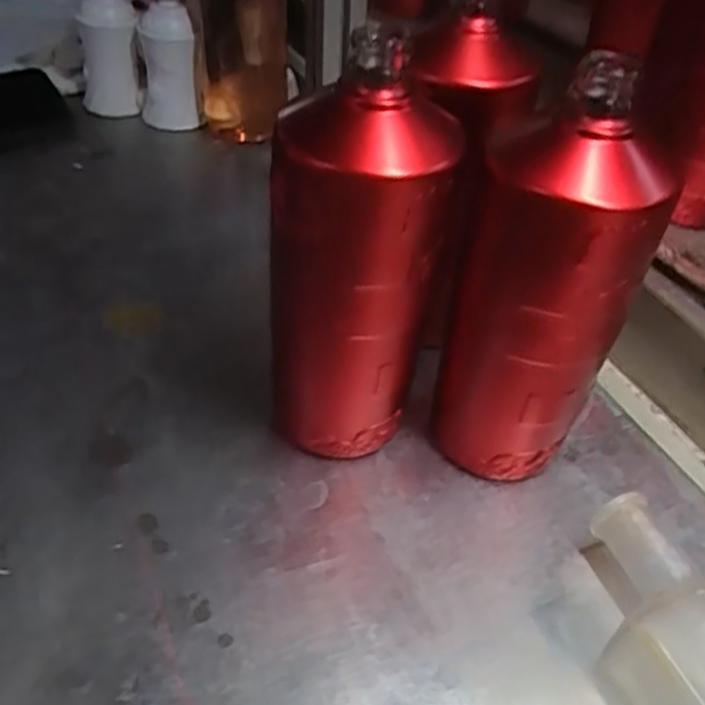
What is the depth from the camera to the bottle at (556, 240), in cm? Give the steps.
Edge pixels: (627, 57), (463, 470)
Real size across the view ≈ 21.7 cm
Apparent size = √((627 − 463)² + (470 − 57)²) = 444 px
Focal length ≈ 730 px
Distance from the camera = focal length × real size / apparent size = 730 × 21.7 / 444 = 35.7 cm
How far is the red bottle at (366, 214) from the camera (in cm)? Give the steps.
Edge pixels: (394, 27), (303, 447)
Real size across the view ≈ 21.1 cm
Apparent size = √((394 − 303)² + (447 − 27)²) = 430 px
Distance from the camera = focal length × real size / apparent size = 730 × 21.1 / 430 = 35.8 cm
